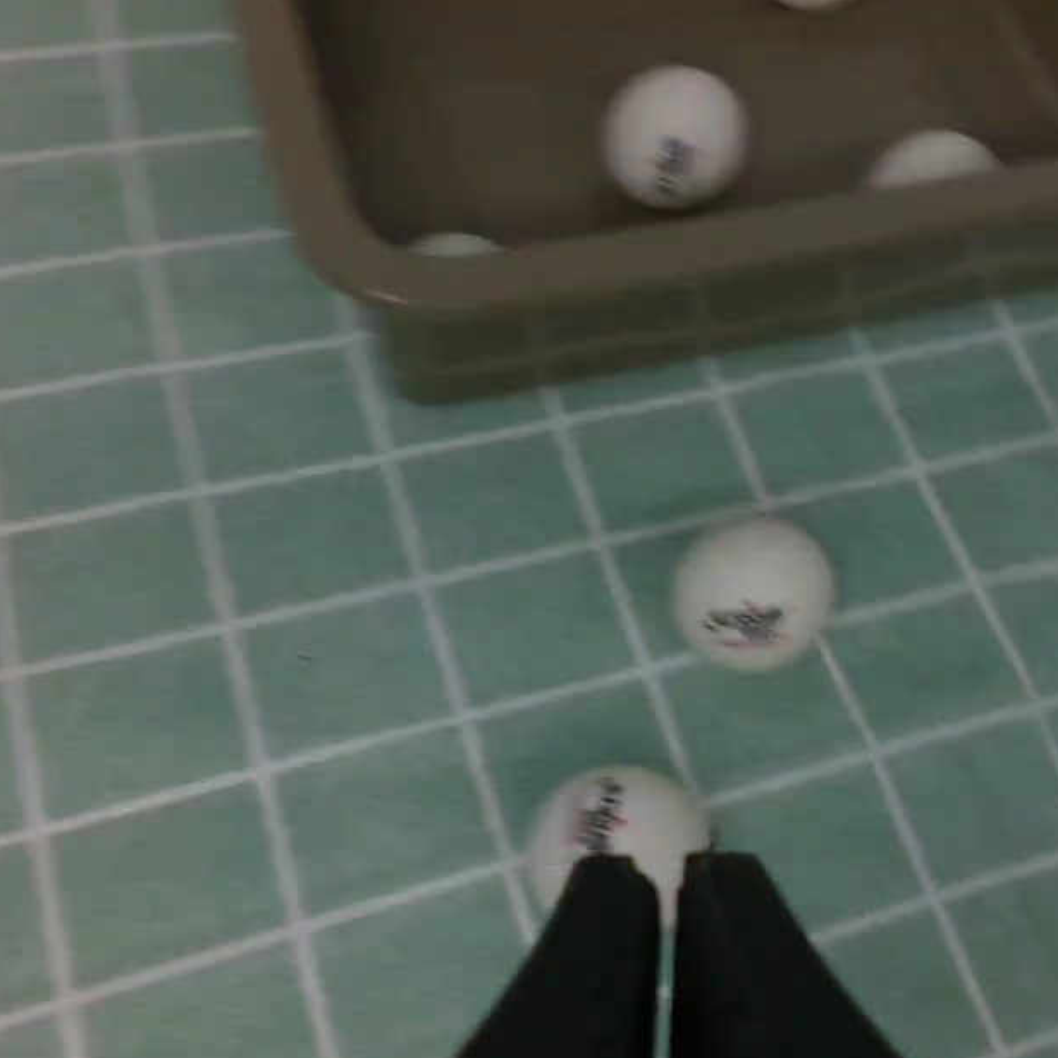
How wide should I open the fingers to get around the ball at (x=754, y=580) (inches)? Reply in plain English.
To fit around the ball at (x=754, y=580), the fingers should spread 1.4 inches.
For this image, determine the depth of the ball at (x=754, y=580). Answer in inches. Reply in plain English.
From the viewpoint of this photo, the ball at (x=754, y=580) is 13.4 inches away.
